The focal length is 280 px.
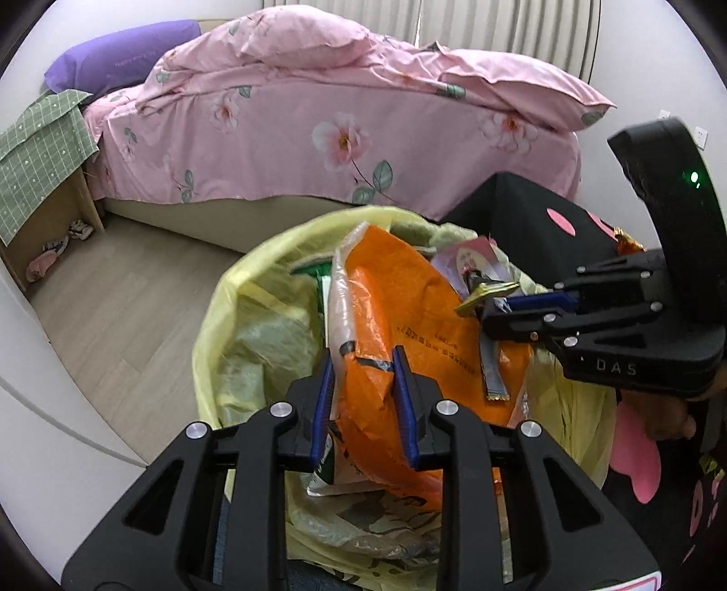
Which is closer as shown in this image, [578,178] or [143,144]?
[578,178]

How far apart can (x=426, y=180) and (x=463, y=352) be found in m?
0.429

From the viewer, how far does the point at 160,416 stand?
517 millimetres

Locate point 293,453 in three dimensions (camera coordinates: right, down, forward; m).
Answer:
(-0.018, 0.044, 0.064)

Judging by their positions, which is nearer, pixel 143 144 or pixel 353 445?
pixel 353 445

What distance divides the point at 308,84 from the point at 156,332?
766mm

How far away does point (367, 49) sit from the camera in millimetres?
382

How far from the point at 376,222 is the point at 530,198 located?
0.664 ft

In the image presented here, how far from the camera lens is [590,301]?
13.0 cm

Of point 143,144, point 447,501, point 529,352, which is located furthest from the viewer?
point 143,144

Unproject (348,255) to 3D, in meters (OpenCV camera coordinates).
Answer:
(-0.006, -0.017, 0.138)

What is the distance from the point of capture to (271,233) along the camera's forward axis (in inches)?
28.38

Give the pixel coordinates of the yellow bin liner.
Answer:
[214,318]

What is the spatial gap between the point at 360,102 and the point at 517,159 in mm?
303

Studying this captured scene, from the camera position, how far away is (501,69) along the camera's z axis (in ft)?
1.049

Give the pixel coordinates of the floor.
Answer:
(114, 296)

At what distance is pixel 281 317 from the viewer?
0.126 meters

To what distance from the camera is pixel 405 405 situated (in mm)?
83

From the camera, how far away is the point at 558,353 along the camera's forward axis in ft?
0.342

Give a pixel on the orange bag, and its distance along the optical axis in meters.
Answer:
(409, 309), 0.145 meters
